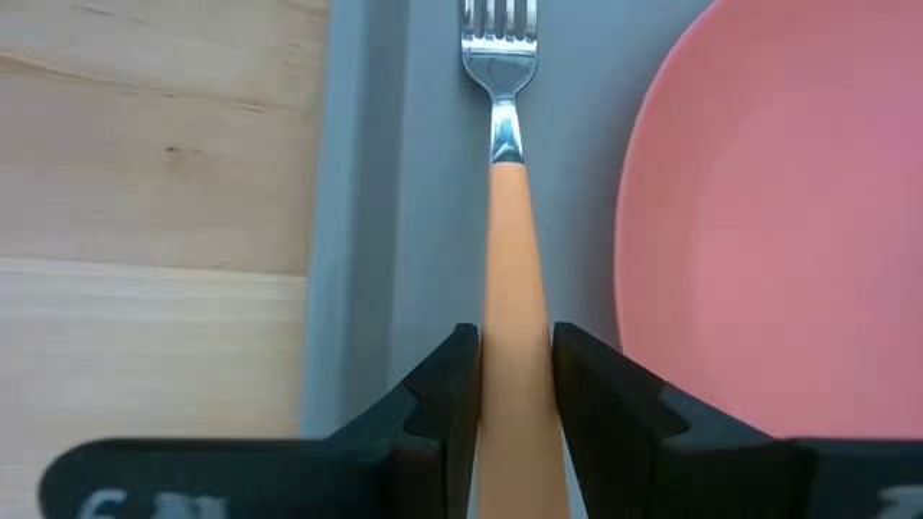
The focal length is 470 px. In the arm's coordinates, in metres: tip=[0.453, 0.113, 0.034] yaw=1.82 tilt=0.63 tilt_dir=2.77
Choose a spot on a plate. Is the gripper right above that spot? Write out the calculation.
Plate: pixel (780, 216)
Spot straight below the gripper: (508, 345)
Error right in the picture ≈ 0.127 m
Error up in the picture ≈ 0.046 m
Picture right, in the arm's axes = (cos(yaw), sin(yaw)) = (cos(1.82), sin(1.82)) = (-0.247, 0.969)
Picture up, in the arm's axes = (-sin(yaw), cos(yaw)) = (-0.969, -0.247)
Move = error right * picture right + error up * picture up = 0.127 * (-0.247, 0.969) + 0.046 * (-0.969, -0.247) = (-0.076, 0.112) m
New position = tip + move = (0.453, 0.113) + (-0.076, 0.112) = (0.377, 0.225) m
Distance to move = sqrt((-0.076)^2 + 0.112^2) = 0.135 m
Lined up (within 0.02 m)? 0.135 >= 0.02, so no
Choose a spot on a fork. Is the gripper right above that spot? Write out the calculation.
Fork: pixel (502, 172)
Spot straight below the gripper: (508, 345)
Error right in the picture ≈ 0.002 m
Error up in the picture ≈ 0.044 m
Picture right, in the arm's axes = (cos(yaw), sin(yaw)) = (cos(1.82), sin(1.82)) = (-0.247, 0.969)
Picture up, in the arm's axes = (-sin(yaw), cos(yaw)) = (-0.969, -0.247)
Move = error right * picture right + error up * picture up = 0.002 * (-0.247, 0.969) + 0.044 * (-0.969, -0.247) = (-0.043, -0.009) m
New position = tip + move = (0.453, 0.113) + (-0.043, -0.009) = (0.410, 0.104) m
Distance to move = sqrt((-0.043)^2 + (-0.009)^2) = 0.044 m
Lined up (within 0.02 m)? 0.044 >= 0.02, so no
